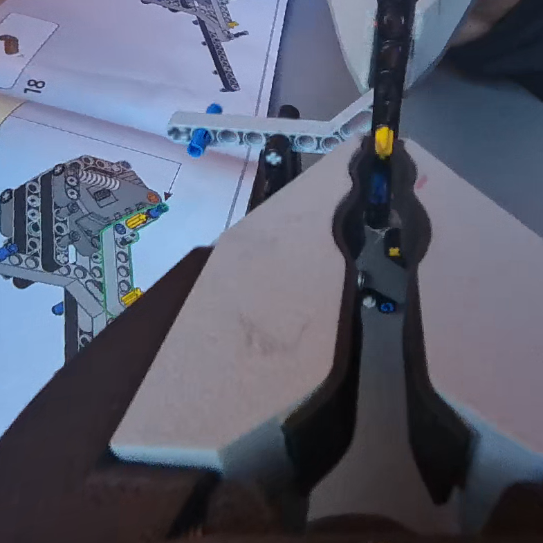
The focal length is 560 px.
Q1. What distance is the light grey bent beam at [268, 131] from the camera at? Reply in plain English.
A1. The light grey bent beam at [268, 131] is at a depth of 17.3 centimeters.

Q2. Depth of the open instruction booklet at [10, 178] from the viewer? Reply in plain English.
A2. The open instruction booklet at [10, 178] has a depth from the camera of 20.1 centimeters.

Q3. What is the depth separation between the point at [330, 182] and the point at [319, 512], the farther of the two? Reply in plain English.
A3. In this image, the point at [319, 512] is behind the point at [330, 182] by roughly 6.5 centimeters.

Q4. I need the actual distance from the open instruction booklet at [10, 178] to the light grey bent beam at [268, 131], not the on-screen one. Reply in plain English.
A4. The segment joining the open instruction booklet at [10, 178] and the light grey bent beam at [268, 131] has a length of 8.8 centimeters.

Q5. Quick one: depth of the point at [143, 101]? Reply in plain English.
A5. By my estimate, the point at [143, 101] is 25.2 centimeters from the camera.

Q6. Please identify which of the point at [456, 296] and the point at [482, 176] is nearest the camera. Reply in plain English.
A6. Comparing the point at [456, 296] with the point at [482, 176], the nearer to the camera is the point at [456, 296].

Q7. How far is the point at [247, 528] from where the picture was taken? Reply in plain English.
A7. From the viewpoint of this photo, the point at [247, 528] is 6.3 centimeters away.

